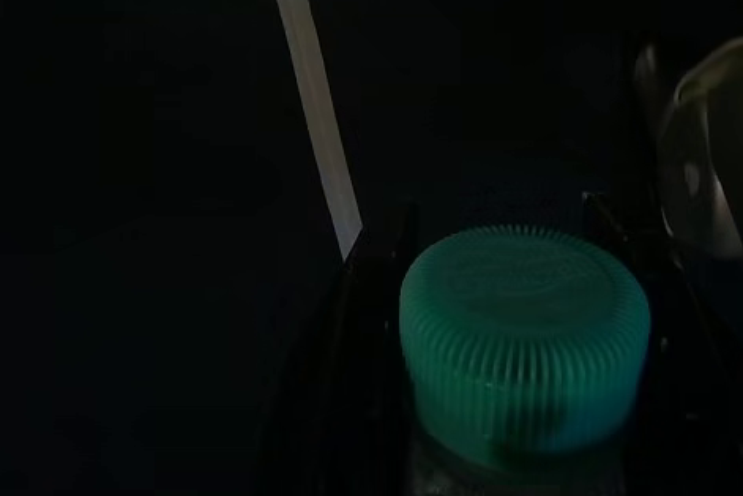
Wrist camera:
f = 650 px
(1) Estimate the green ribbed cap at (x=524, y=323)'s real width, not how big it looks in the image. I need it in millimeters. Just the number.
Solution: 27
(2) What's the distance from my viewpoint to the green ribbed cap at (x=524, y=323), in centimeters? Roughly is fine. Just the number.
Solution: 7
